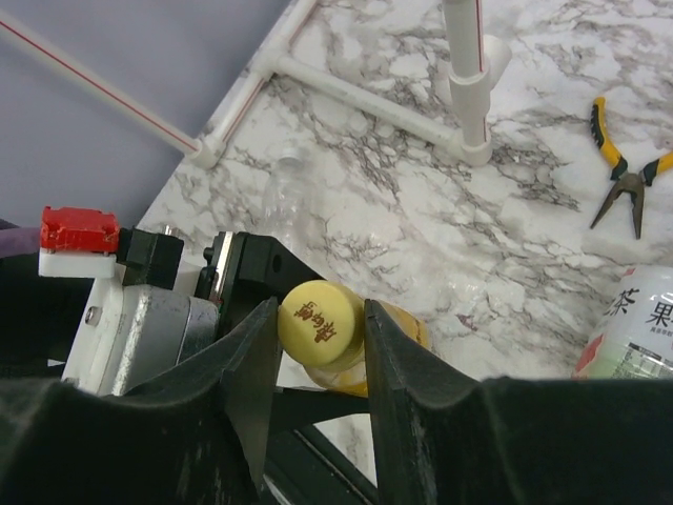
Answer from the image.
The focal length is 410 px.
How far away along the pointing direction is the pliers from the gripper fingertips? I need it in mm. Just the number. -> 246
